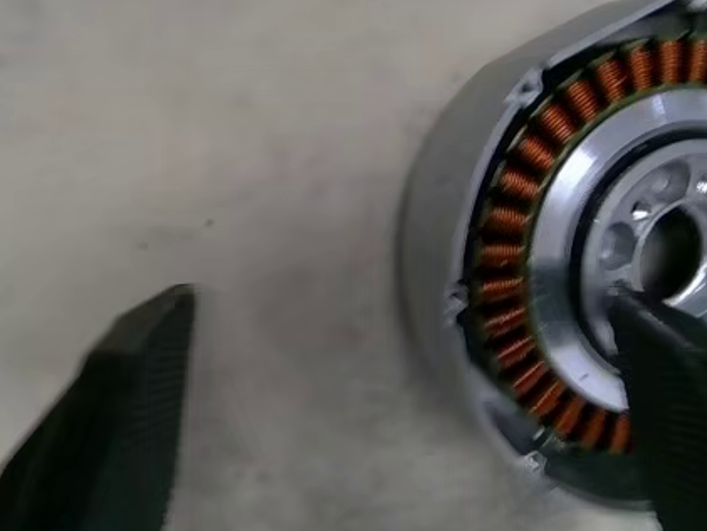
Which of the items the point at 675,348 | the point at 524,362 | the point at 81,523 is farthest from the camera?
the point at 524,362

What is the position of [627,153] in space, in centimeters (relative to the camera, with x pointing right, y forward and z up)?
(4.2, 10.3, 1.7)

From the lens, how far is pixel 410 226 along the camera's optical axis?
0.11 meters

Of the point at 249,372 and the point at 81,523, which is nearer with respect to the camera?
the point at 81,523

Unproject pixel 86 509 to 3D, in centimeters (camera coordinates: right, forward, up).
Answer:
(-2.6, 6.4, -2.3)

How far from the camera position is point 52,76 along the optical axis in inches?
3.75

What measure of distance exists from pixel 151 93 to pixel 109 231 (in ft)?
0.07

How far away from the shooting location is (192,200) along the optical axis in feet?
0.34

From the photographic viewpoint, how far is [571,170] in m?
0.10

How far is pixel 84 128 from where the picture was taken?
3.84 inches

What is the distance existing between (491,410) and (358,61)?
0.06 meters

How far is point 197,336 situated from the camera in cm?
10.6

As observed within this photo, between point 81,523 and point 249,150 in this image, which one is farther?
point 249,150

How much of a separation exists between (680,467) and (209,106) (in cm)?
8.2

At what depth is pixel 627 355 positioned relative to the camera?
9.4 centimetres

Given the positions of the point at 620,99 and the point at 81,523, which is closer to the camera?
the point at 81,523

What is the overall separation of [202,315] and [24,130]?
0.04 metres

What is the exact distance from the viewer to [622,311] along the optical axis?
96mm

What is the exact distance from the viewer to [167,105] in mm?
100

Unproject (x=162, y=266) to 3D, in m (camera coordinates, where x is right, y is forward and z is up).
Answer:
(-0.030, 0.103, 0.000)

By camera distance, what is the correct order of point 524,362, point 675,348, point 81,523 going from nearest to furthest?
point 81,523
point 675,348
point 524,362

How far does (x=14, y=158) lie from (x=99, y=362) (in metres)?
0.04

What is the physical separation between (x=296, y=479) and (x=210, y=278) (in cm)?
3.7
